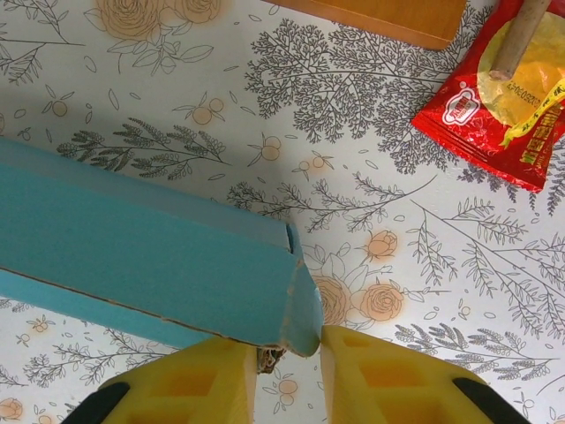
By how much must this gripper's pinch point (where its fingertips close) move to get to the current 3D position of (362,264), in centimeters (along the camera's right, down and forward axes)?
(4.9, -0.1, 13.2)

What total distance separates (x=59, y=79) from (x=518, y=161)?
0.284 meters

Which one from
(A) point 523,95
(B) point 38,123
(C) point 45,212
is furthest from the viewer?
(B) point 38,123

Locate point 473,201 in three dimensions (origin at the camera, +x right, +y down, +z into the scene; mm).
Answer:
(120, -6, 218)

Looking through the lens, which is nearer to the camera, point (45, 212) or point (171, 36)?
point (45, 212)

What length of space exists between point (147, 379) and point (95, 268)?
0.112 feet

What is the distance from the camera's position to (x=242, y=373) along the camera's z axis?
2.66 inches

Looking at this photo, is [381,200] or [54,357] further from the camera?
[54,357]

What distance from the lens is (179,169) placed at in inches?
8.57

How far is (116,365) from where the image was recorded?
0.785ft

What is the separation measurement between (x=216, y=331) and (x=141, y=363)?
19.6 centimetres

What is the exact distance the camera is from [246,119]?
0.213 m

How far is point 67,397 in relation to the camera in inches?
9.60

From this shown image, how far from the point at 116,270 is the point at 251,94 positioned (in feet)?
0.503

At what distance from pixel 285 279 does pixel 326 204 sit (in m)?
0.134

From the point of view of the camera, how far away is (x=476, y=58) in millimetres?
191

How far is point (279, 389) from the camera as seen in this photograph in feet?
0.787

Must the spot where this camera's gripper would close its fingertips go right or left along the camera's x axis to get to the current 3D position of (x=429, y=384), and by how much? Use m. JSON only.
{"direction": "right", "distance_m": 0.025}

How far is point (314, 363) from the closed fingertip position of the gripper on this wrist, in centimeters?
16.0

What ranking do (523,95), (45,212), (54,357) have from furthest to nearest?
1. (54,357)
2. (523,95)
3. (45,212)

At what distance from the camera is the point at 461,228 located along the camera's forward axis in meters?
0.221

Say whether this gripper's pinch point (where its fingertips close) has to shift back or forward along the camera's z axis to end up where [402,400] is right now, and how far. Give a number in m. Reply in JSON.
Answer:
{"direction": "back", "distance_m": 0.035}

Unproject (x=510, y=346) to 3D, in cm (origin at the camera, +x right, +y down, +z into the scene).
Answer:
(15.4, 9.2, 23.2)

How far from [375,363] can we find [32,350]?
26.6cm

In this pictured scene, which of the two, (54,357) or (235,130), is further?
(54,357)

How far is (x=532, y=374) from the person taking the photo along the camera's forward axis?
23.5 cm

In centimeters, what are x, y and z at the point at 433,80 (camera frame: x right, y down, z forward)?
(9.0, -7.9, 20.7)
